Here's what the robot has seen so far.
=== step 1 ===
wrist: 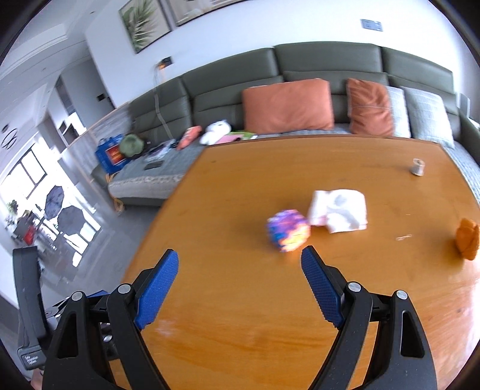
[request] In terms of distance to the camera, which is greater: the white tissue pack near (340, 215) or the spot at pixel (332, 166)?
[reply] the spot at pixel (332, 166)
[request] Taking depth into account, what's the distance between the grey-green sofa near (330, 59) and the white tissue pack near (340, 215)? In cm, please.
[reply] around 118.5 cm
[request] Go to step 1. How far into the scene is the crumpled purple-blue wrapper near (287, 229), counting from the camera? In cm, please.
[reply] around 21.9 cm
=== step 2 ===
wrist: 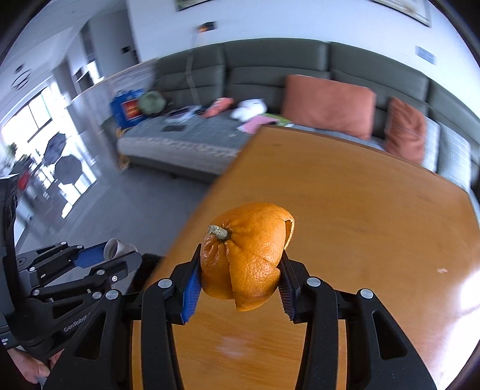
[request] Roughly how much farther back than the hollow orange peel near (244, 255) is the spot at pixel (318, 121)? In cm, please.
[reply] around 82.0 cm
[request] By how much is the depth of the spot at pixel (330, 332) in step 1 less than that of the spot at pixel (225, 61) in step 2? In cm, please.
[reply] 96.8 cm
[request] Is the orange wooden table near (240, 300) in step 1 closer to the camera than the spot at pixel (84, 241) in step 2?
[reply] yes
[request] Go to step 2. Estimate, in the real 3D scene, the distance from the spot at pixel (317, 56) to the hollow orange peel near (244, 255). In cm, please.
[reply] around 131.7 cm
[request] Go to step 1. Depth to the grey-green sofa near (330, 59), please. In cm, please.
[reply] around 81.2 cm
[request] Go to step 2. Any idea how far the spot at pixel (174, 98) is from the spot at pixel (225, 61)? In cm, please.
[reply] around 54.2 cm
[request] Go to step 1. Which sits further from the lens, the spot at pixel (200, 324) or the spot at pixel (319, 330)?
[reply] the spot at pixel (200, 324)
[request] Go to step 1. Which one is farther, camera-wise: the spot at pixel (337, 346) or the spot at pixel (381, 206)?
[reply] the spot at pixel (381, 206)
